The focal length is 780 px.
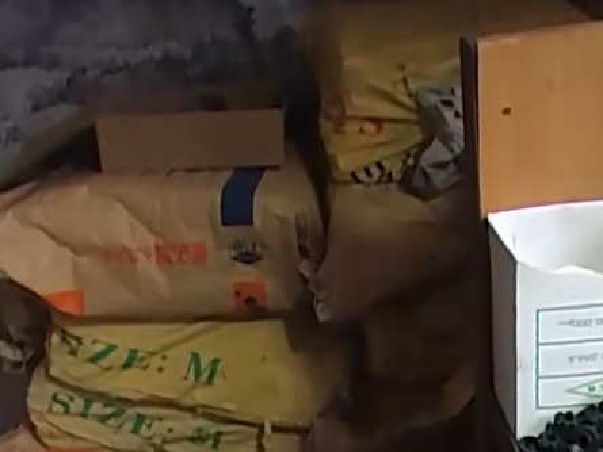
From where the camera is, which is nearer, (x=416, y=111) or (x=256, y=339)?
(x=416, y=111)

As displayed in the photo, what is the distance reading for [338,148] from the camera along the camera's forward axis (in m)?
1.112

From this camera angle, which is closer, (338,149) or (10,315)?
(338,149)

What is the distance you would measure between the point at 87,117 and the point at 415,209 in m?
0.744

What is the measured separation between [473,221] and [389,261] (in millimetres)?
133

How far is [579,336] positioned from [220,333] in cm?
66.5

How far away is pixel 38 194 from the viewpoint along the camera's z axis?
1080 millimetres

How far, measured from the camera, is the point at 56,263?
1.041 meters

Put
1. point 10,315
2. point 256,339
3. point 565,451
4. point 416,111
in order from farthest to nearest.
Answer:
point 10,315 > point 256,339 > point 416,111 > point 565,451

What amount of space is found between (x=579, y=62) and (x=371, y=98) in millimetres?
521

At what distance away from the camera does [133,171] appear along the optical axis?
3.603ft

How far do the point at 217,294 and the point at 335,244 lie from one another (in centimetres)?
19.4

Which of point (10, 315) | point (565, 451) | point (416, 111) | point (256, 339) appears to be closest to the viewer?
point (565, 451)

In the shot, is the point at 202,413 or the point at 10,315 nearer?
the point at 202,413

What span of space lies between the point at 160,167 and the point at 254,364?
12.61 inches

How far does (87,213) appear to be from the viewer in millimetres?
1057

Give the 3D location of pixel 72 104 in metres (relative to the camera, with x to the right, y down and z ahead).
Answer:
(-0.445, -0.235, 1.506)

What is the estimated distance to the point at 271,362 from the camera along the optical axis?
111.8 centimetres

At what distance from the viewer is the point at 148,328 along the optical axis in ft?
3.633

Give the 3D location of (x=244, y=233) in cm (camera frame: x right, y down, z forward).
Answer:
(-7.6, 1.0, 103.3)

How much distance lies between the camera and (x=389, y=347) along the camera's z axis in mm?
1091

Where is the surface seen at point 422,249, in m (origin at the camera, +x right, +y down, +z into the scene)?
(0.163, 0.032, 1.055)

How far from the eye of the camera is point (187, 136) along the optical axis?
115.5 cm
